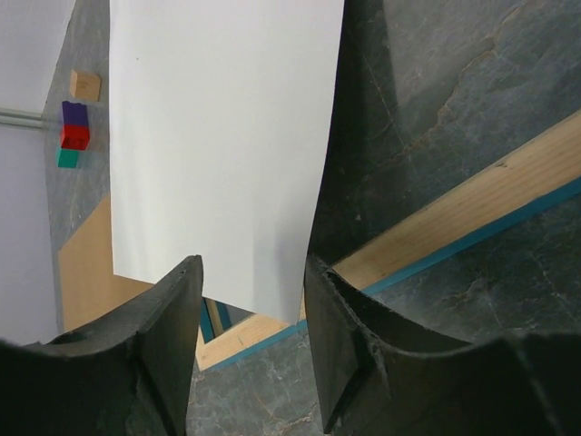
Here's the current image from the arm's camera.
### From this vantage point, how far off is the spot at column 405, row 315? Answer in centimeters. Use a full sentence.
The z-distance from the camera to the spot at column 405, row 315 is 16.4 cm.

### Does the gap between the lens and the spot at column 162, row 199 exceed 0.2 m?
Yes.

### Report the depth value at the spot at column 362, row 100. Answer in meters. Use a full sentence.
Looking through the camera, the spot at column 362, row 100 is about 0.180 m away.

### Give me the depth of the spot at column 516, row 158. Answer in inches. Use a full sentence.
The spot at column 516, row 158 is at a depth of 4.7 in.

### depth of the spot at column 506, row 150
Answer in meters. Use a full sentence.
From the viewpoint of this photo, the spot at column 506, row 150 is 0.137 m away.

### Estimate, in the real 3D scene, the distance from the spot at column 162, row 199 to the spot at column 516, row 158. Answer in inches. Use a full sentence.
A straight line from the spot at column 162, row 199 to the spot at column 516, row 158 would be 9.6 in long.

